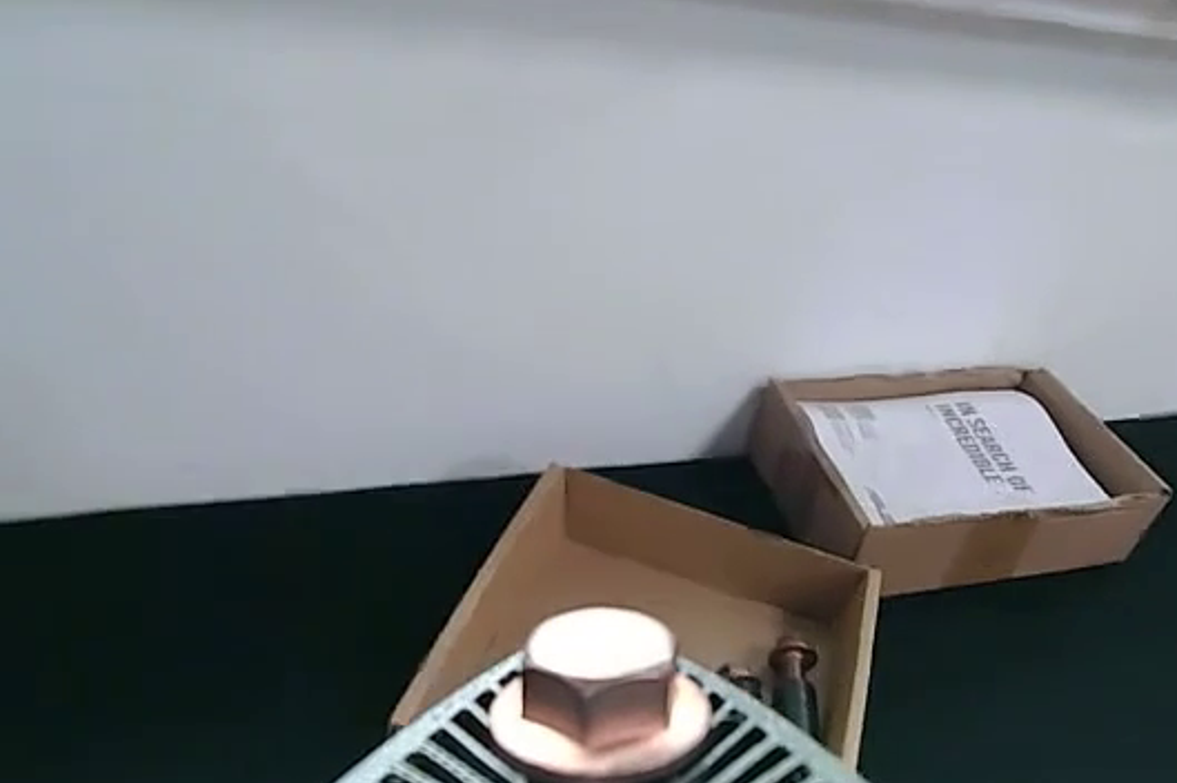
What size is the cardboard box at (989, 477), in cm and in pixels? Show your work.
True span ≈ 21.1 cm
Endpoints: (773, 492), (1148, 467)
Span in the image = sqrt((1148 - 773)^2 + (492 - 467)^2) = 376 px
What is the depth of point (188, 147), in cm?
34.3
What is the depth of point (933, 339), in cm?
55.9
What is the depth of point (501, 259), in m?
0.419
